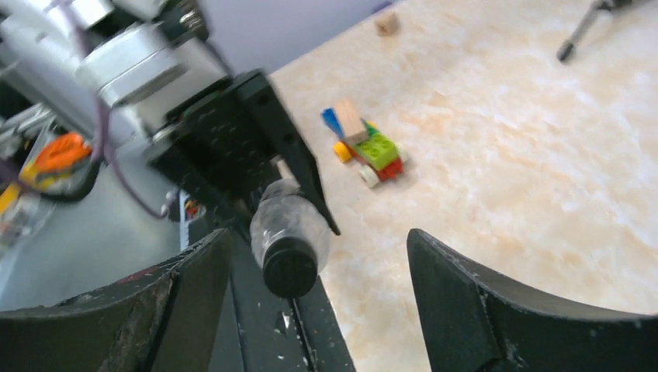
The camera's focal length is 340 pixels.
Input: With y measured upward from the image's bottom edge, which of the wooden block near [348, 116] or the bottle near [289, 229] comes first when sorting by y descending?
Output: the wooden block
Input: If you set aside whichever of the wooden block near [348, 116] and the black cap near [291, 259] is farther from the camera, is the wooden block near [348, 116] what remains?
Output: no
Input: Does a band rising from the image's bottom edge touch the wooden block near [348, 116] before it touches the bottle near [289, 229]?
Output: no
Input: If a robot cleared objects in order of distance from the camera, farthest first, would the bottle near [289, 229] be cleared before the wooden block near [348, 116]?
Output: no
